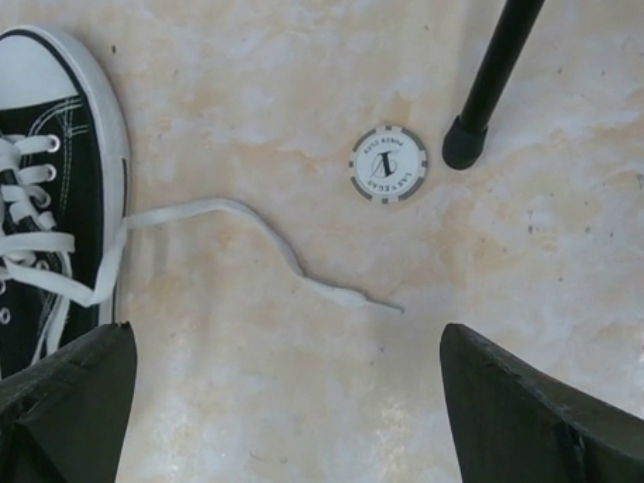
> From the camera's view, is my hand to the left of the sneaker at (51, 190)? (yes/no)
No.
> In the camera image, which side of the gripper is the round grey-and-white token on: left or right?
Right.
